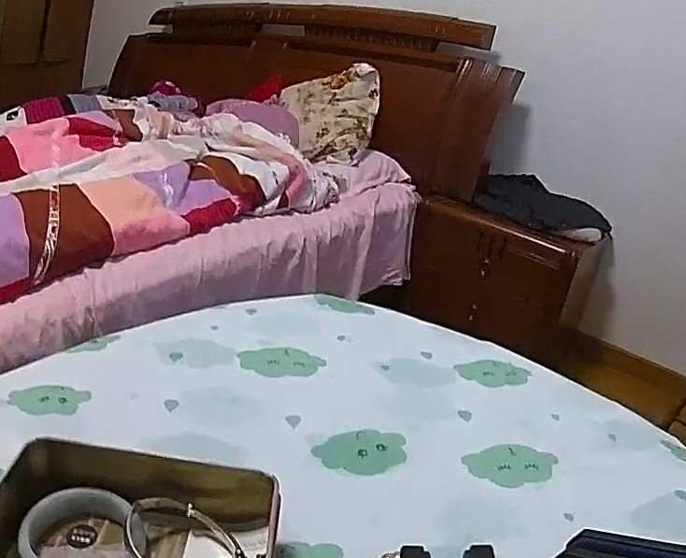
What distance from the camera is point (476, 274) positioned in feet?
5.570

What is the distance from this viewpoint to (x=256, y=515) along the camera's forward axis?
0.290 metres

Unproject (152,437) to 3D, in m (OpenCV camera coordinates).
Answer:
(-0.129, 0.098, 0.358)

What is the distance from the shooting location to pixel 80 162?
118.2cm

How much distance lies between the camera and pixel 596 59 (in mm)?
1711

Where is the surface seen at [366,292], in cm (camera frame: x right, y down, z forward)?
(6.9, 3.8, 167.3)

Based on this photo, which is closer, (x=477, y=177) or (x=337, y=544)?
(x=337, y=544)

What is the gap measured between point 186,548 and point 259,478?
0.192ft

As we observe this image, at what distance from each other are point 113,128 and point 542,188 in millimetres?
1350

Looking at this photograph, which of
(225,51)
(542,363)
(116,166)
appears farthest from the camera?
(225,51)

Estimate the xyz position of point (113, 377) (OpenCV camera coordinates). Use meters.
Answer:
(-0.177, 0.066, 0.413)

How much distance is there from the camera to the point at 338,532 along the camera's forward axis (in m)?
0.303

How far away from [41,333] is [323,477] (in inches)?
26.53

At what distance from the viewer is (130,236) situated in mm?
1052

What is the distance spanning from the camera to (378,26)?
6.438 ft

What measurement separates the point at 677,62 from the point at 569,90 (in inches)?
15.08

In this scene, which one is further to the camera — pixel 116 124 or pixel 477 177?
pixel 477 177

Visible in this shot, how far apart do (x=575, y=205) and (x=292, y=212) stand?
921 mm

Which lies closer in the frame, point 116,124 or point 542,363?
point 116,124

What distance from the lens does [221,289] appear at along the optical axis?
3.805 ft

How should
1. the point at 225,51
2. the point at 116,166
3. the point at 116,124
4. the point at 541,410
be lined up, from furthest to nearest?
1. the point at 225,51
2. the point at 116,124
3. the point at 116,166
4. the point at 541,410

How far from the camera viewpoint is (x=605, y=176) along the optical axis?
1781mm

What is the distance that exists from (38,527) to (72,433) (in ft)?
0.301
